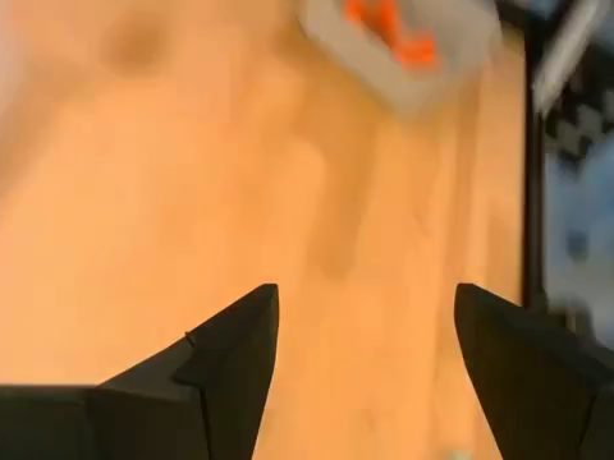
(1) Check the photo: how much farther is pixel x=518, y=156 than pixel x=470, y=428 in cm? Leave out the unit.
Solution: 17.1
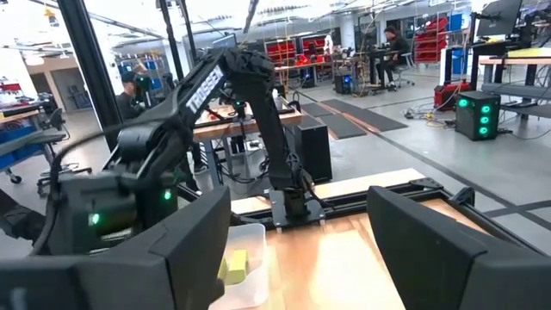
(2) Check the photo: how much farther is pixel x=353, y=158 than pixel x=477, y=205 in cm? Leave out the unit.
Solution: 109.9
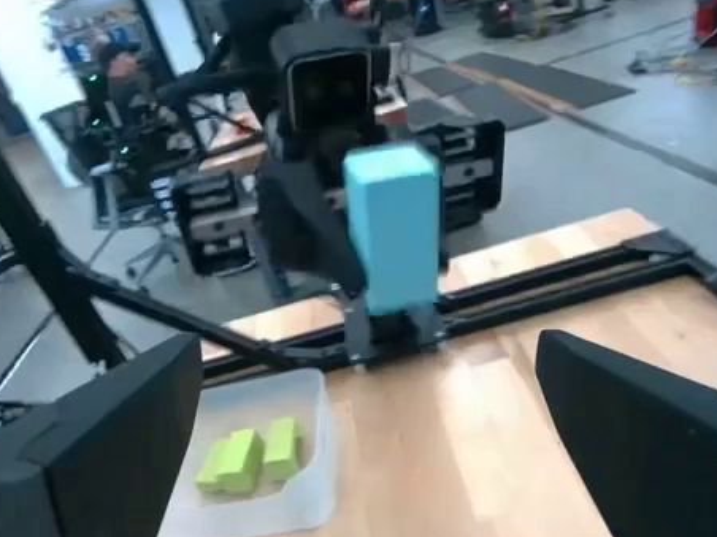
(3) Check the photo: how much farther is pixel x=646, y=197 than pixel x=383, y=186 in cm? Leave out the unit.
Solution: 225.4
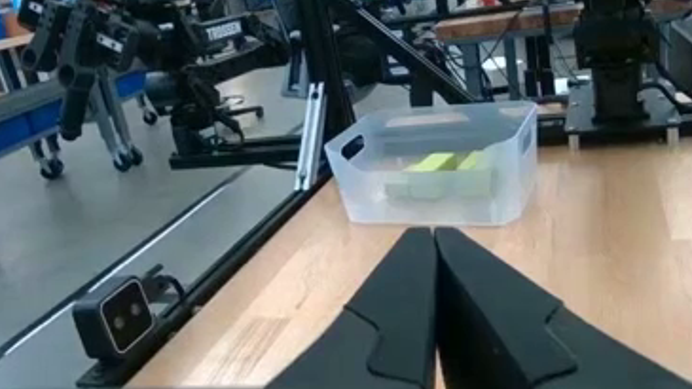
(4) Check the photo: how much farther is pixel x=36, y=253 than pixel x=275, y=249 in cm? Leave out the unit.
Solution: 248.6
